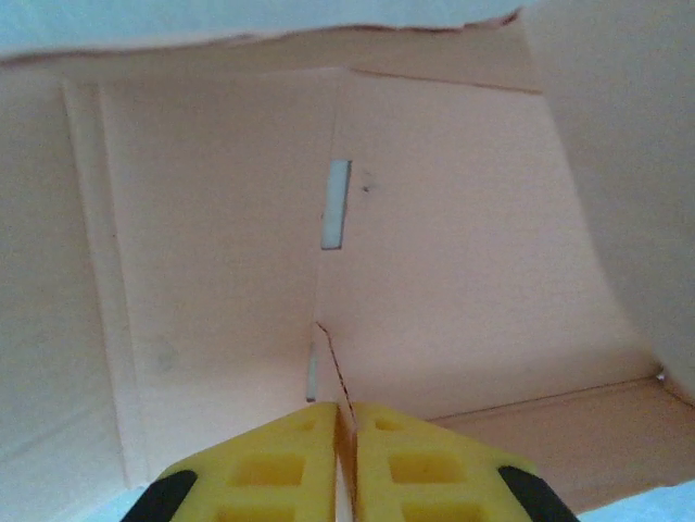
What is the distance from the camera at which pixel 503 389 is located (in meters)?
0.15

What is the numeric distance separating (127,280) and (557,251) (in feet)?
0.39

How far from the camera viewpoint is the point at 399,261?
0.363 ft

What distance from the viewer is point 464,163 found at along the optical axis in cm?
10.5

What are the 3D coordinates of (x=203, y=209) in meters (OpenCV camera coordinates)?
(-0.029, -0.011, 0.089)

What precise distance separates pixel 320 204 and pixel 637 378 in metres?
0.15

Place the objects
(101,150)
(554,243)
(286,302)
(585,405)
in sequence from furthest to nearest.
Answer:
(585,405) → (554,243) → (286,302) → (101,150)

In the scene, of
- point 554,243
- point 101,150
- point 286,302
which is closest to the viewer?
point 101,150

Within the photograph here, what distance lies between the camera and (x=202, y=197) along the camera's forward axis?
0.09m

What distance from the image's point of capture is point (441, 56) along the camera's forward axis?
9.2 cm

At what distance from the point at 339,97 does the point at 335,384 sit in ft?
0.21

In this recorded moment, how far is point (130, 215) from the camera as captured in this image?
8.4cm

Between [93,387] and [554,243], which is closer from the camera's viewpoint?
[93,387]

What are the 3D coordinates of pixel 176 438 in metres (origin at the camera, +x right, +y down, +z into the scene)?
(-0.043, 0.046, 0.110)

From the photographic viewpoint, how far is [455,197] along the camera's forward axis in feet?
0.36

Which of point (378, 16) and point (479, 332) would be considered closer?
point (378, 16)

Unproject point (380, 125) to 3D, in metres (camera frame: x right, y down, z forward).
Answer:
(0.009, -0.030, 0.093)

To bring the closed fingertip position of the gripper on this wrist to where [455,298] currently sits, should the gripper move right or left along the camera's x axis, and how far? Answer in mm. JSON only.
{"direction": "right", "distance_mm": 32}

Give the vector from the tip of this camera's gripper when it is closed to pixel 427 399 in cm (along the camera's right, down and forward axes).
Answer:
(2.7, 0.9, 4.3)

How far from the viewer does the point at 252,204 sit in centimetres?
9.2

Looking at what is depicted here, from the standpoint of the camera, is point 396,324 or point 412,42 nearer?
point 412,42

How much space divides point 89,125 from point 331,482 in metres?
0.07

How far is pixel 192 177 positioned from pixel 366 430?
0.193 feet

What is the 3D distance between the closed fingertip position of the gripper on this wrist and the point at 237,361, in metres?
0.03

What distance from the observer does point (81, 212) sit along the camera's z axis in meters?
0.08

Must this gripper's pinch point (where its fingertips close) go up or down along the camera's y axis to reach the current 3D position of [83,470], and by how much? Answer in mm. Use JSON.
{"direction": "down", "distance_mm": 17}

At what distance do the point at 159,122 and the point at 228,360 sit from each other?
57 mm
